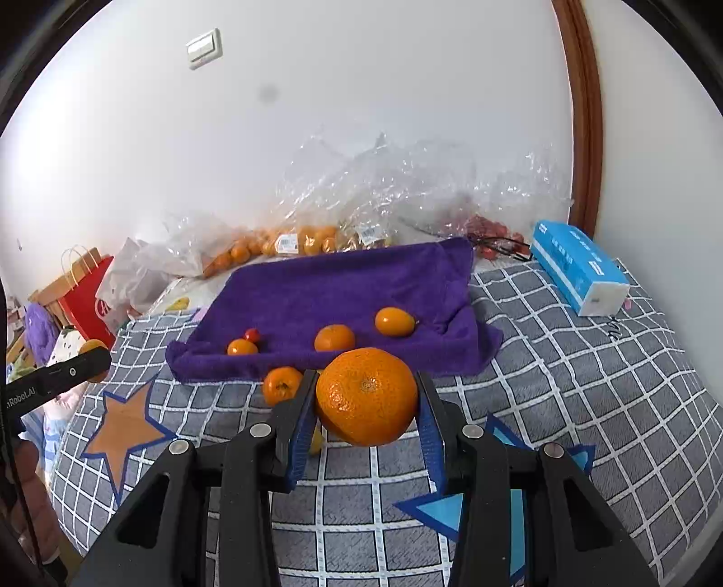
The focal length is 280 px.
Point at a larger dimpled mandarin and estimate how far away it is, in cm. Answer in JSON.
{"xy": [366, 395], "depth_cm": 9.3}
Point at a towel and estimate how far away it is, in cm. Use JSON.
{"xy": [343, 284], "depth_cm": 40.0}
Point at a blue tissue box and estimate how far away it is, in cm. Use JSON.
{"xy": [578, 267], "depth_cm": 26.3}
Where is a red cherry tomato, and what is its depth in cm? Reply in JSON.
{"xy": [252, 334], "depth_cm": 30.9}
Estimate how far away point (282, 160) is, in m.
0.50
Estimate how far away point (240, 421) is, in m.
0.24
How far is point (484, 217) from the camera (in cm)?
45.7
